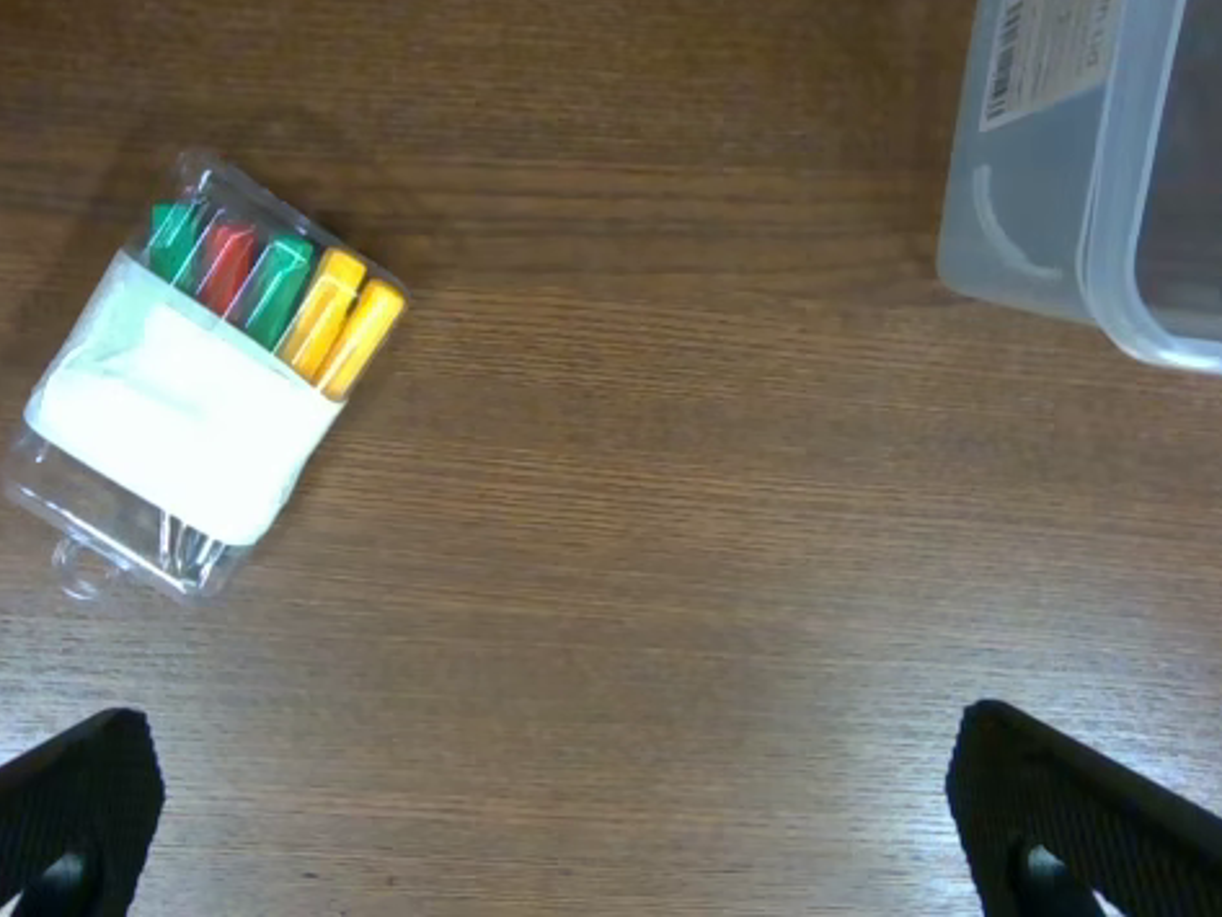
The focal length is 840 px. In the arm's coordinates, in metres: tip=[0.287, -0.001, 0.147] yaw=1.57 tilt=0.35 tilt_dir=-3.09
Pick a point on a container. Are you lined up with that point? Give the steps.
Container: pixel (238, 319)
Where the gripper would land: (567, 511)
Error right in the image: about -0.088 m
Error up in the image: about 0.054 m
Image right, in the arm's axes = (cos(yaw), sin(yaw)) = (cos(1.57), sin(1.57)) = (0.001, 1.000)
Image up, in the arm's axes = (-sin(yaw), cos(yaw)) = (-1.000, 0.001)
Move = error right * image right + error up * image up = -0.088 * (0.001, 1.000) + 0.054 * (-1.000, 0.001) = (-0.054, -0.088) m
Target = tip + move = (0.287, -0.001) + (-0.054, -0.088) = (0.233, -0.089) m
Length of the move = sqrt((-0.054)^2 + (-0.088)^2) = 0.103 m
Lined up (within 0.02 m)? 0.103 >= 0.02, so no
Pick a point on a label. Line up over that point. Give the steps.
Label: pixel (1055, 40)
Where the gripper would land: (567, 511)
Error right in the image: about 0.105 m
Error up in the image: about 0.115 m
Image right, in the arm's axes = (cos(yaw), sin(yaw)) = (cos(1.57), sin(1.57)) = (0.001, 1.000)
Image up, in the arm's axes = (-sin(yaw), cos(yaw)) = (-1.000, 0.001)
Move = error right * image right + error up * image up = 0.105 * (0.001, 1.000) + 0.115 * (-1.000, 0.001) = (-0.115, 0.105) m
Target = tip + move = (0.287, -0.001) + (-0.115, 0.105) = (0.172, 0.104) m
Length of the move = sqrt((-0.115)^2 + 0.105^2) = 0.156 m
Already lined up (within 0.02 m)? 0.156 >= 0.02, so no
